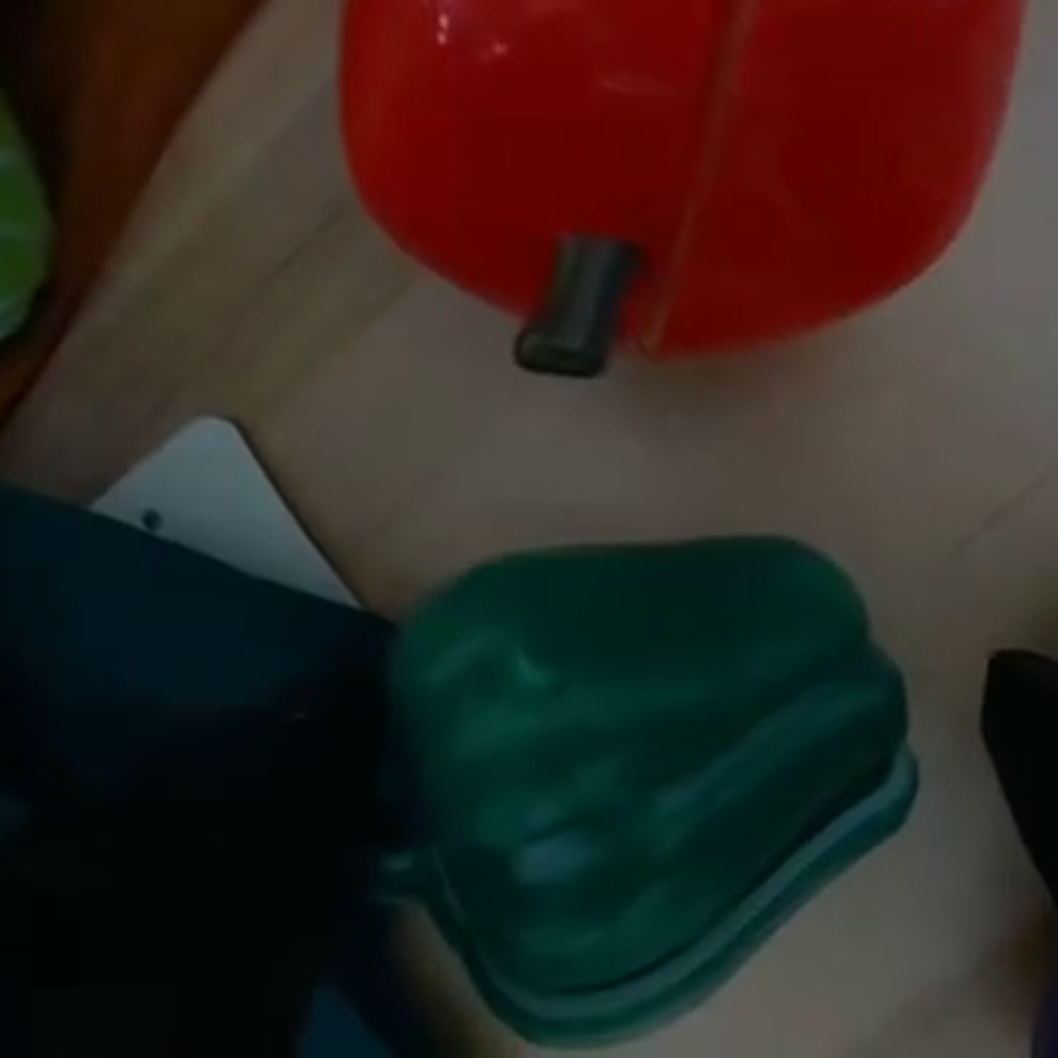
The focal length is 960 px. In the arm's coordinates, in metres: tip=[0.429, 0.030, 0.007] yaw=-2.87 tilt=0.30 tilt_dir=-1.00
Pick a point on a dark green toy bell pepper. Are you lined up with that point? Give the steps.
Dark green toy bell pepper: at (642, 768)
Where the gripper would land: (691, 703)
Offset right in the image ≈ -0.004 m
Offset up in the image ≈ 0.000 m
Image right, in the arm's axes = (cos(yaw), sin(yaw)) = (cos(-2.87), sin(-2.87)) = (-0.963, -0.268)
Image up, in the arm's axes = (-sin(yaw), cos(yaw)) = (0.268, -0.963)
Move = offset right × image right + offset up × image up = -0.004 × (-0.963, -0.268) + 0.000 × (0.268, -0.963) = (0.004, 0.001) m
Goal = tip + move = (0.429, 0.030) + (0.004, 0.001) = (0.433, 0.031) m
Distance to move = √(0.004² + 0.001²) = 0.004 m
Lined up (within 0.02 m)? 0.004 < 0.02, so yes
